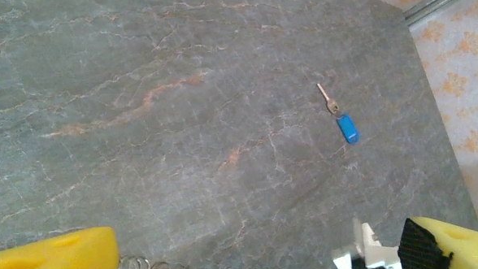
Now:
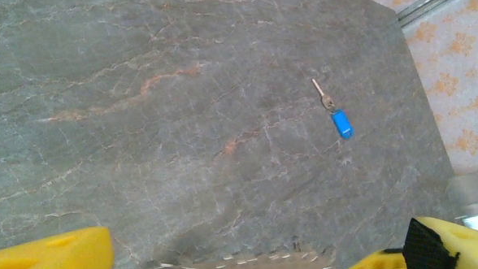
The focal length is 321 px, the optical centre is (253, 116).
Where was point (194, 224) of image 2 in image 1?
[198, 236]
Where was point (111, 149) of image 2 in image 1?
[115, 162]
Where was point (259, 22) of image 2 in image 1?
[263, 26]
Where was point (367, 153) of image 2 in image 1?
[373, 157]
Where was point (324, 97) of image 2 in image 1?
[329, 101]
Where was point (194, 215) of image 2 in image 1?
[198, 227]
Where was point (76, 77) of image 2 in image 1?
[78, 90]
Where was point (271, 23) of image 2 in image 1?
[276, 27]
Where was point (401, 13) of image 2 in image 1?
[409, 11]
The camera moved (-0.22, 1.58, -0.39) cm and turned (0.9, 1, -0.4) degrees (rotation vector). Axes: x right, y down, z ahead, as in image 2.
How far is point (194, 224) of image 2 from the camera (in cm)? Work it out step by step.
Same point in image 1: (198, 236)
Lens distortion: small
Corrected for the turn = (198, 236) rotated by (-0.9, -1, 0.4) degrees = (191, 242)
Shift in y = 242 - 224 = 18 px
Pixels from centre = 242 - 116 = 126 px
Depth = (focal length * move down - pixels from centre * move ahead) / shift = (321 * 1.58 - 126 * (-0.39)) / 18 = (507.18 - (-49.14)) / 18 = 556.32 / 18 = 30.9 cm
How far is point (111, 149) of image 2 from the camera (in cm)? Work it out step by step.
Same point in image 1: (115, 162)
Lens distortion: small
Corrected for the turn = (115, 162) rotated by (-0.9, -1, 0.4) degrees = (108, 167)
Shift in y = 167 - 149 = 18 px
Pixels from centre = 167 - 116 = 51 px
Depth = (focal length * move down - pixels from centre * move ahead) / shift = (321 * 1.58 - 51 * (-0.39)) / 18 = (507.18 - (-19.89)) / 18 = 527.07 / 18 = 29.3 cm
